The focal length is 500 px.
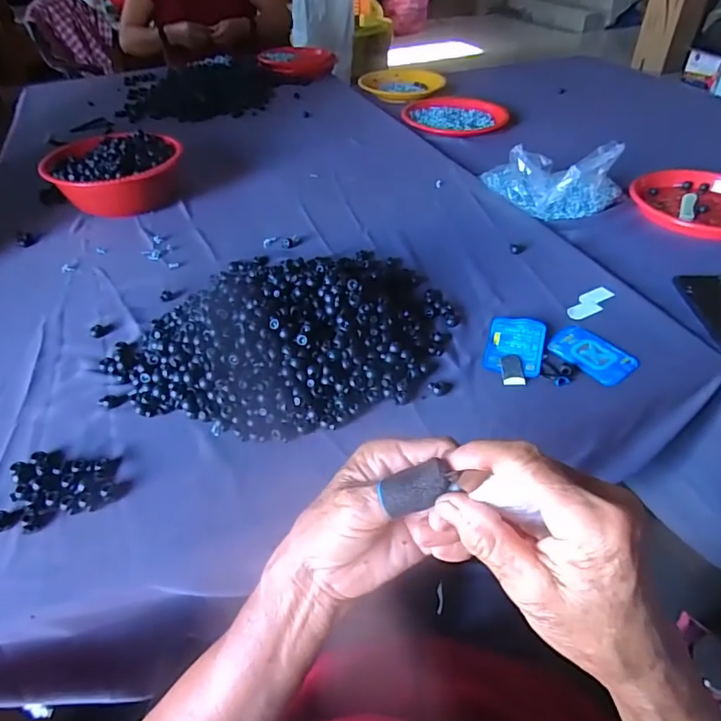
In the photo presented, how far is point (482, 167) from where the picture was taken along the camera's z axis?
1018 millimetres

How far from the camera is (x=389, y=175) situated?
39.67 inches

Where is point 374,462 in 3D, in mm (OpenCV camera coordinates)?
(8, 57, 281)

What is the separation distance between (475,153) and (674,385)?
0.715m

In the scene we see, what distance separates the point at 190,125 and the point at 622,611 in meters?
1.352

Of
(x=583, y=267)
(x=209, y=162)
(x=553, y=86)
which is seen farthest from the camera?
(x=553, y=86)

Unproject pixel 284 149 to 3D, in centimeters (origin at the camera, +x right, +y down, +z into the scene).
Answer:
(-16.7, -46.2, 110.5)

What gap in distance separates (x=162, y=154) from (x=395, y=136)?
52.5cm

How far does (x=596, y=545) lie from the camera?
0.658 ft

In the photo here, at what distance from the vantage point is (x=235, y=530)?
48.3 centimetres

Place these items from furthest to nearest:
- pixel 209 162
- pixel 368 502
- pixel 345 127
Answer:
pixel 345 127
pixel 209 162
pixel 368 502

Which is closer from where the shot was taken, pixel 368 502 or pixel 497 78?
pixel 368 502

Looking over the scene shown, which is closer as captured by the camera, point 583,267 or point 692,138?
point 583,267

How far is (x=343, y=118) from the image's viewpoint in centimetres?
123.6

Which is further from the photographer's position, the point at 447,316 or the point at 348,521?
the point at 447,316

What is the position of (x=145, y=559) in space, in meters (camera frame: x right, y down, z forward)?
(-0.191, 0.176, 0.447)

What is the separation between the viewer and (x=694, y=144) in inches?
45.34

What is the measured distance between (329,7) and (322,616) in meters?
2.515

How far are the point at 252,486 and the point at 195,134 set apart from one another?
100.9cm

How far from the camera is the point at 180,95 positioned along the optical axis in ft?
4.633

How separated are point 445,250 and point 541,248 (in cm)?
15.1

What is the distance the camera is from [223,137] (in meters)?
1.186

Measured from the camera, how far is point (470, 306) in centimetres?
68.8
